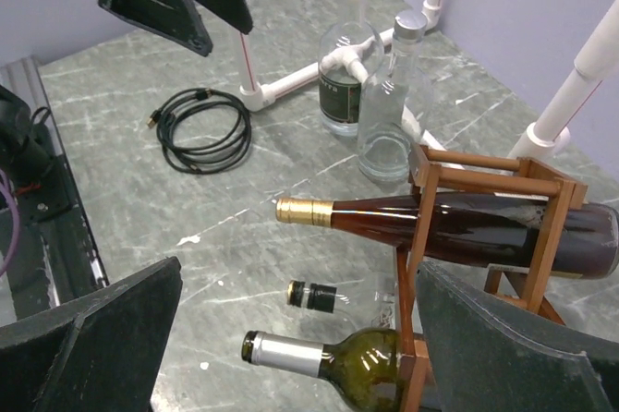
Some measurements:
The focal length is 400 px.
Between saying the wine rack seen at x=552, y=188 is on the photo's right and saying it is on the photo's left, which is accurate, the second or the first?
1. the second
2. the first
Answer: 2
If this photo were flipped top to bottom, which half would the part of the wine rack seen at x=552, y=188 appear in, left or right?
1. left
2. right
Answer: 2
